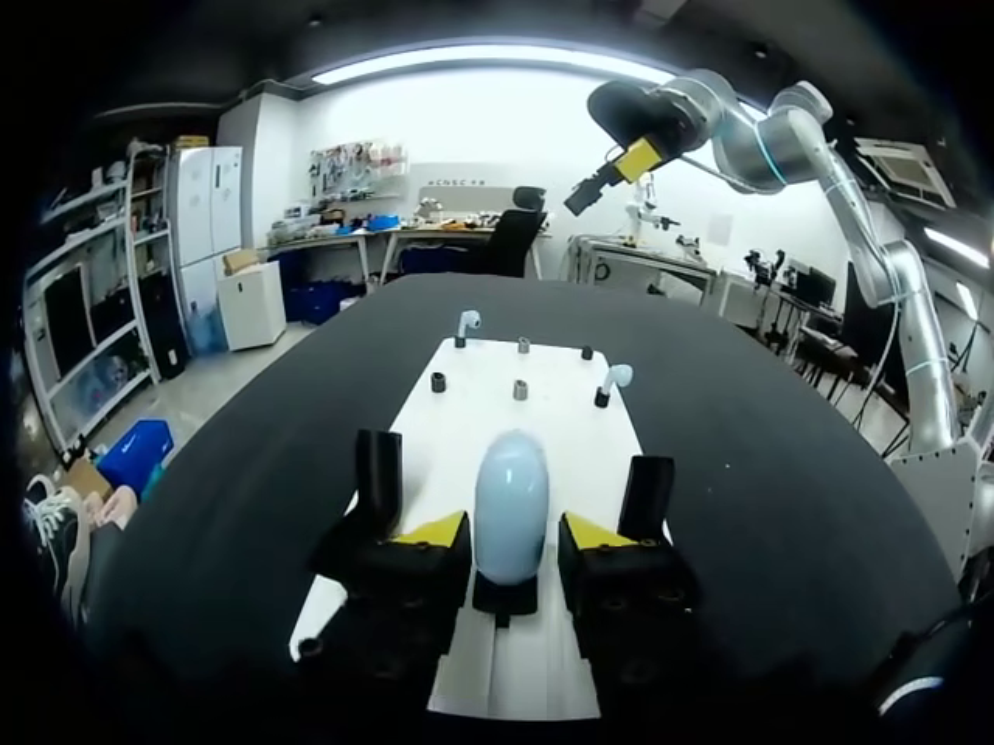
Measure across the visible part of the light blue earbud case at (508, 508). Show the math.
Physical size ~ 2.2 cm
Edge pixels: (474, 508), (549, 508)
Apparent size = 549 - 474 = 75 px
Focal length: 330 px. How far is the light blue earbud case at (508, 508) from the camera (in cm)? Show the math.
Distance = focal length * physical size / apparent size = 330 * 2.2 / 75 = 9.7 cm
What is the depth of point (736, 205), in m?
2.362
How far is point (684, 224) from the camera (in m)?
2.526
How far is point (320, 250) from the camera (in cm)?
261.7
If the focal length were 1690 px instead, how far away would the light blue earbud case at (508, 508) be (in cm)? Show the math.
Distance = focal length * physical size / apparent size = 1690 * 2.2 / 75 = 49.6 cm
